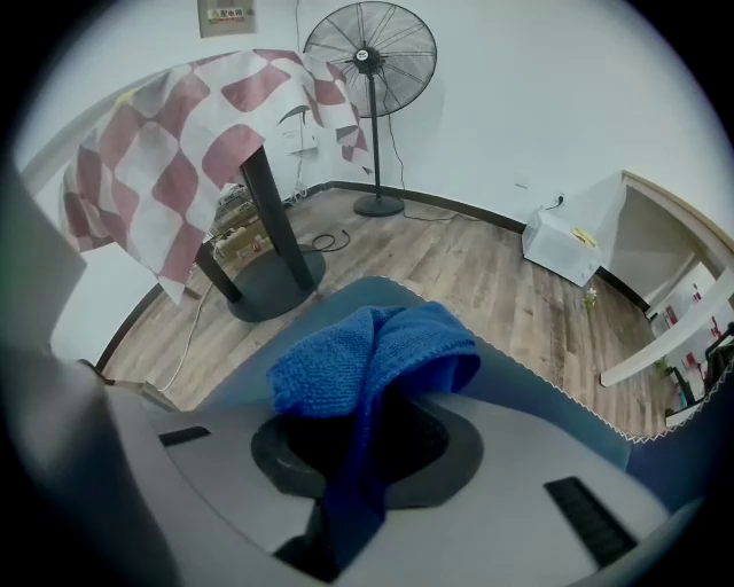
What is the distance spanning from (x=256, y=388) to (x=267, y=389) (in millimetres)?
12

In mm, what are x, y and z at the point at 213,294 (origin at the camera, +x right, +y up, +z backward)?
(-934, -15, -825)

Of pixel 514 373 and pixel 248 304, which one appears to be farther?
pixel 248 304

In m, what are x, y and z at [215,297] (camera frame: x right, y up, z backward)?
(-0.906, -0.034, -0.809)

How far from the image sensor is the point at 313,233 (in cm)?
114.7

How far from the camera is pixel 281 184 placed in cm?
142.6

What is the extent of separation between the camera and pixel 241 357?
58.5cm

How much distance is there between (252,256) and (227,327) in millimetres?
544

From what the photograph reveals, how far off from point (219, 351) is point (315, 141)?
203.0 centimetres

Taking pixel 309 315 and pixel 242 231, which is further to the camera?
pixel 242 231

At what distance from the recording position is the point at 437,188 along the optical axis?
1.256m

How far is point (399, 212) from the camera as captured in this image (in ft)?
4.168

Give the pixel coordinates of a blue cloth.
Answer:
[368, 355]

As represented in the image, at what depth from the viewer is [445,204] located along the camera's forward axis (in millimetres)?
1288

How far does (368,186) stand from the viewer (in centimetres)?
158.2

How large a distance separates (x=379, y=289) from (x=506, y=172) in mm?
1401

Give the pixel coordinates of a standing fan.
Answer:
[371,55]

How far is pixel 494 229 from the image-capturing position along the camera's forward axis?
108.5 cm

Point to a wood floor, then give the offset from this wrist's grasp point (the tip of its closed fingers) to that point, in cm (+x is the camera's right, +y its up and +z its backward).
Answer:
(483, 269), offset (60.4, 16.8, -71.1)

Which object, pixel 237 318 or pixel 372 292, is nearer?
pixel 372 292
